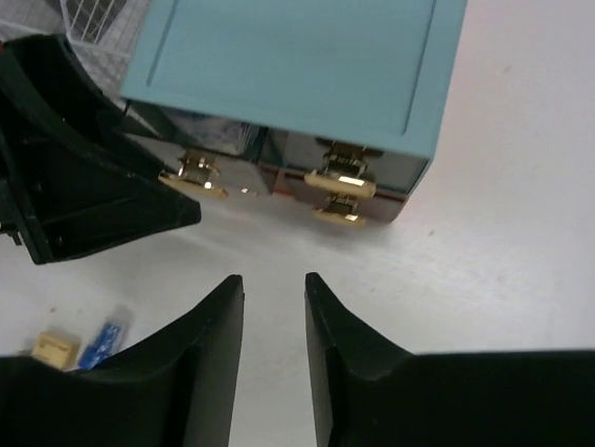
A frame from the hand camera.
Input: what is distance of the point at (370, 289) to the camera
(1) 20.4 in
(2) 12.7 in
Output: 2
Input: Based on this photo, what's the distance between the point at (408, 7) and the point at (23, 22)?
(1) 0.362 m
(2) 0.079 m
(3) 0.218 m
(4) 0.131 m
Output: 1
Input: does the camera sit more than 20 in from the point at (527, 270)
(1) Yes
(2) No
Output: 2
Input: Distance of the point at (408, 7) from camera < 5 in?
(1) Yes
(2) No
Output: 2
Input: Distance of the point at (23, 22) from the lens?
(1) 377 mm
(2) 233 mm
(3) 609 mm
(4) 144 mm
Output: 1
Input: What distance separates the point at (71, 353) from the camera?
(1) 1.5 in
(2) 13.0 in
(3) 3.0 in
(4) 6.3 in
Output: 2
